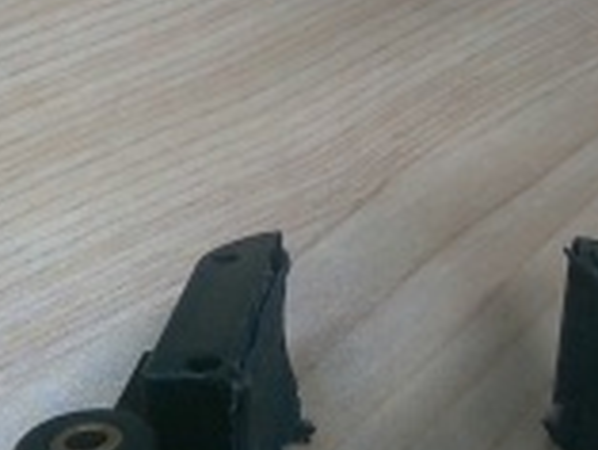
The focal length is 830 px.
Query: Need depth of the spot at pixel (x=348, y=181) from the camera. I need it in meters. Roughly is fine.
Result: 0.13 m.
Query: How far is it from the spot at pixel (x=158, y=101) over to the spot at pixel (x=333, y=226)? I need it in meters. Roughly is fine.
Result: 0.04 m.
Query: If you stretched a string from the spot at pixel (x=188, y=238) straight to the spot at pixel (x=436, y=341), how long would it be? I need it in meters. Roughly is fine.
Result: 0.04 m.
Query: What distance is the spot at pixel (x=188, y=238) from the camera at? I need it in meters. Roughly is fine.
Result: 0.12 m.
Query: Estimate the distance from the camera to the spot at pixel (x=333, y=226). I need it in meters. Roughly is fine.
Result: 0.12 m.
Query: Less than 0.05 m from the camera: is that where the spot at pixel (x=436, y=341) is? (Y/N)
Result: N.
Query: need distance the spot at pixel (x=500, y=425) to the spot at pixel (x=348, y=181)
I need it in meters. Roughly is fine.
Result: 0.04 m.
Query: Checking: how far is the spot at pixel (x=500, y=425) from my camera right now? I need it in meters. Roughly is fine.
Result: 0.11 m.
